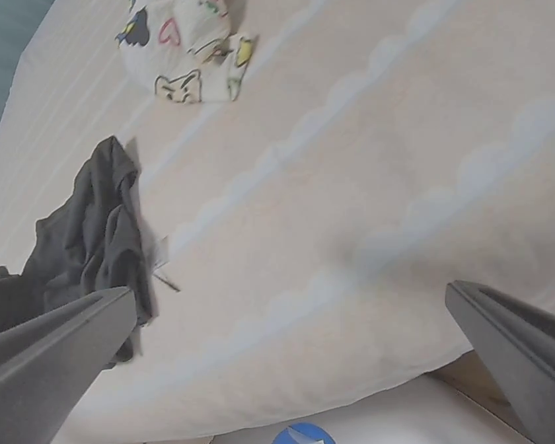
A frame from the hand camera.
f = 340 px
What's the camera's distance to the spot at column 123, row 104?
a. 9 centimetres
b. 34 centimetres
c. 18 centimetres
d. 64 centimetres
b

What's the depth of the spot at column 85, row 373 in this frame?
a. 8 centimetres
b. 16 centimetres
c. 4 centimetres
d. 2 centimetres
a

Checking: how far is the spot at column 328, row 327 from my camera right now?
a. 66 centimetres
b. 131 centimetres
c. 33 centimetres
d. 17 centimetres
d

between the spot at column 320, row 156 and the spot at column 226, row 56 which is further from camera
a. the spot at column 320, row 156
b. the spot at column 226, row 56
b

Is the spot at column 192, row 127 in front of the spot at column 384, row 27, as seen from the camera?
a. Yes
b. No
b

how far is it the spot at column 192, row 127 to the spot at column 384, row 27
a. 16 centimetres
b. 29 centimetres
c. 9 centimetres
a

